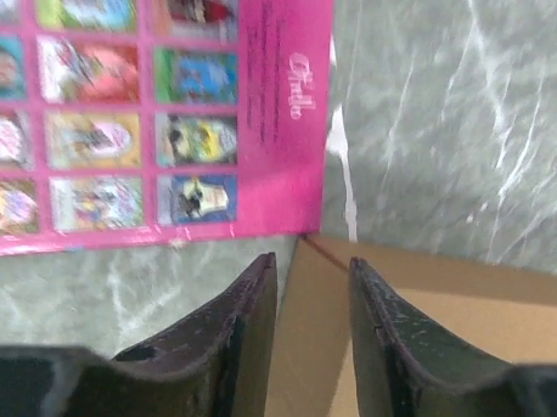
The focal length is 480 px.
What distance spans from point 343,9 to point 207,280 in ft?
0.430

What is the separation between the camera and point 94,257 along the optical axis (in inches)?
7.63

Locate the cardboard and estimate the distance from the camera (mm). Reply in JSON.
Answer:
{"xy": [536, 313], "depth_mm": 194}

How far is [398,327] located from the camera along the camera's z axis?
0.088 m

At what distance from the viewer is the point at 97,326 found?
0.201 meters

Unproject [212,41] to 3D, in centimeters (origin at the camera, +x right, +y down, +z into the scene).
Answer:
(-2.5, -6.3, 18.3)

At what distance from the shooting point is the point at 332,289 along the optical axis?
0.568ft

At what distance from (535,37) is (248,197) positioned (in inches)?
6.78

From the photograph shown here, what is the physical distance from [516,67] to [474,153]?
4.9cm

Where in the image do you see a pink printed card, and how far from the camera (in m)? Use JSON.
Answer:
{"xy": [112, 69], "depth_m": 0.174}

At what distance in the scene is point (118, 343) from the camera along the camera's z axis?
0.205 m

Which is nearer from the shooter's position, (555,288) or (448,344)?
(448,344)

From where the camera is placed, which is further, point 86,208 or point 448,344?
point 86,208

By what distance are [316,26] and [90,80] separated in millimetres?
90

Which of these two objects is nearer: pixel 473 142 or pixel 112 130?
pixel 112 130

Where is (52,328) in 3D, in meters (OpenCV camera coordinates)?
(-0.089, 0.048, 0.195)

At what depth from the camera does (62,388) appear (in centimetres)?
3.4

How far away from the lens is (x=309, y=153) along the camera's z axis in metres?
0.206

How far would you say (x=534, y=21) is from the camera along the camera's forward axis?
233 millimetres
